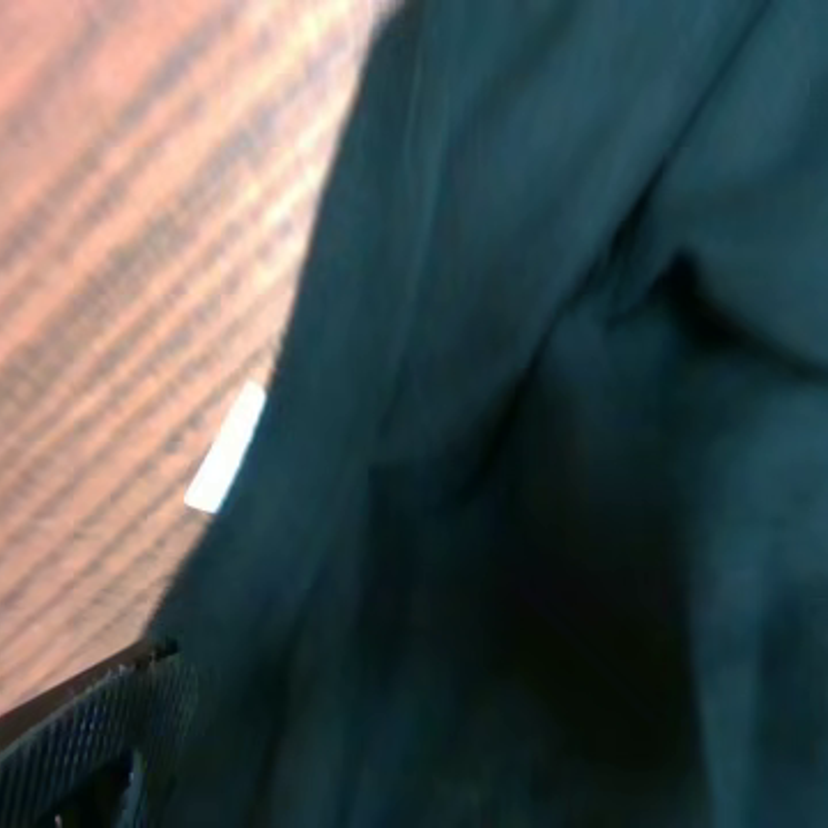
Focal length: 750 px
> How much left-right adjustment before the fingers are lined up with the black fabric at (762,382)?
48 millimetres right
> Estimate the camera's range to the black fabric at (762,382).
146 millimetres
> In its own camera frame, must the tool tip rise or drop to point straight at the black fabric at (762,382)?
up
